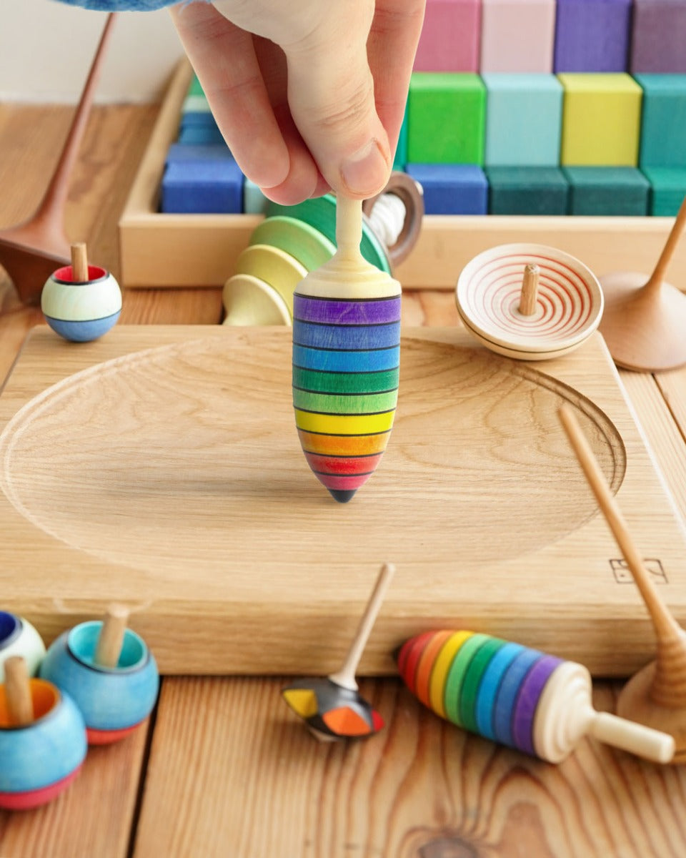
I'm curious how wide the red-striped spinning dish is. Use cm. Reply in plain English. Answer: 6.1 centimetres wide.
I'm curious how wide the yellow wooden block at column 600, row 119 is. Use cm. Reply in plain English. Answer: 4.0 centimetres wide.
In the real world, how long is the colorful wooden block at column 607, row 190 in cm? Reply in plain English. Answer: About 4.0 centimetres.
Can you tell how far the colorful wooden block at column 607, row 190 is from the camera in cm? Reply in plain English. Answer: Roughly 85.8 centimetres.
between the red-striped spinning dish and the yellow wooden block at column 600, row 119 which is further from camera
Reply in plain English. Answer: The yellow wooden block, by depth.
